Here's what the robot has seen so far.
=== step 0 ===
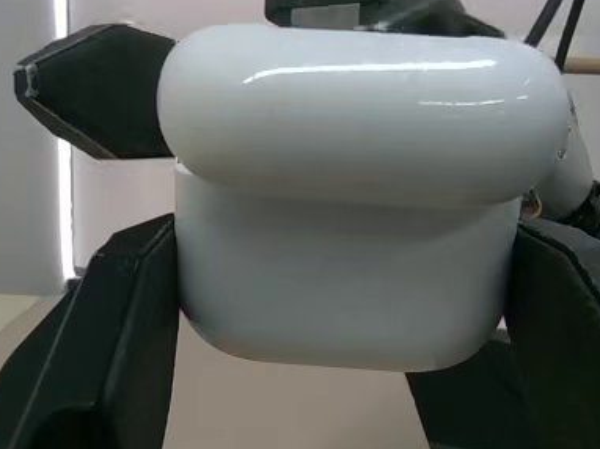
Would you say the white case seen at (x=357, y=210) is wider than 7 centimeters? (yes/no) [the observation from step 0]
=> no
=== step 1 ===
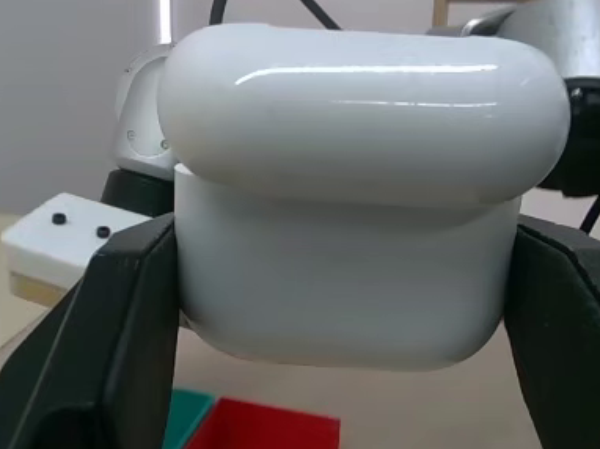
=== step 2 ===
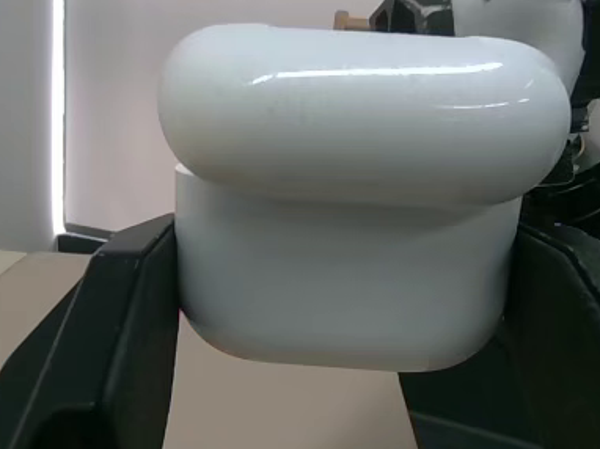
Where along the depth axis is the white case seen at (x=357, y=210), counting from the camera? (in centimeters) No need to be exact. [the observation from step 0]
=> 9 centimeters
